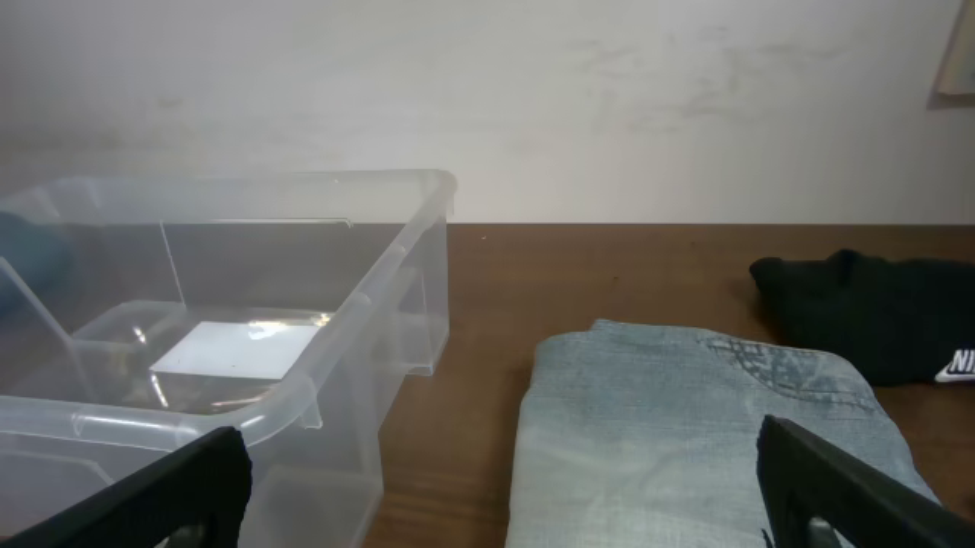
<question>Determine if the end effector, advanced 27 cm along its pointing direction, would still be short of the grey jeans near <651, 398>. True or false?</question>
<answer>false</answer>
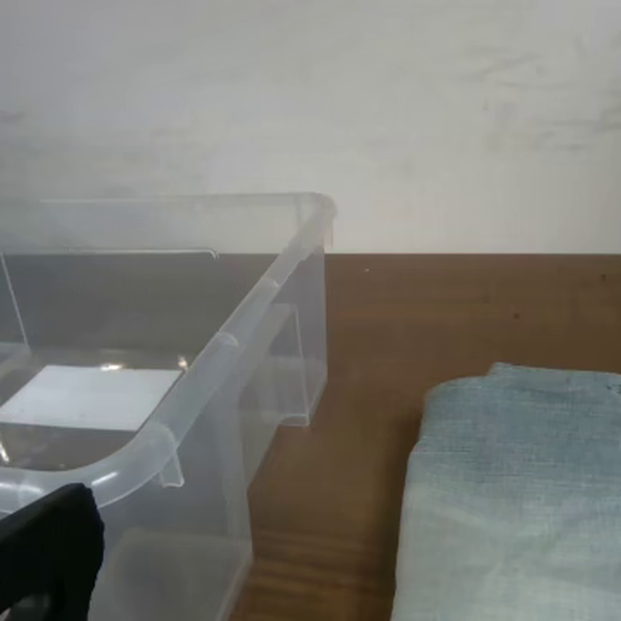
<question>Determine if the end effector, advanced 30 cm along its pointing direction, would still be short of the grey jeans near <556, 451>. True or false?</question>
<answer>false</answer>
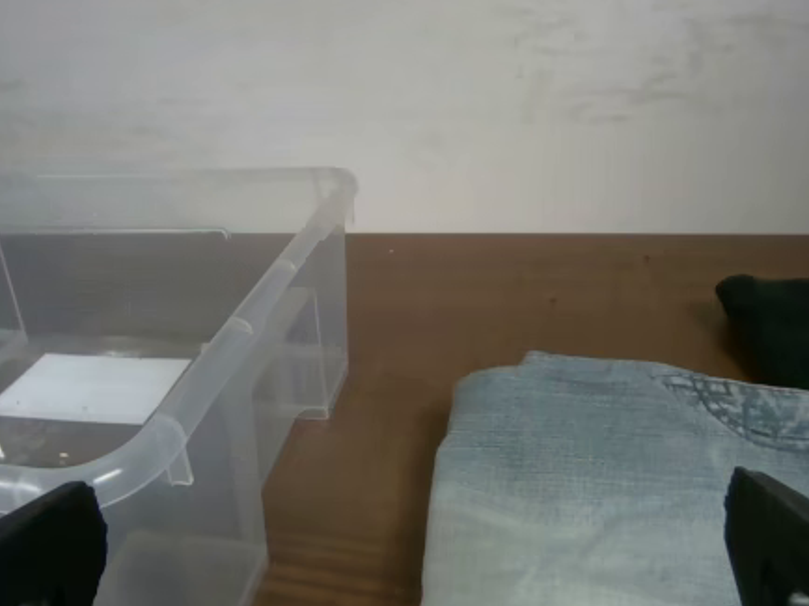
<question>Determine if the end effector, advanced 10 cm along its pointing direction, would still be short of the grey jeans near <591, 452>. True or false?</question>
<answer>true</answer>
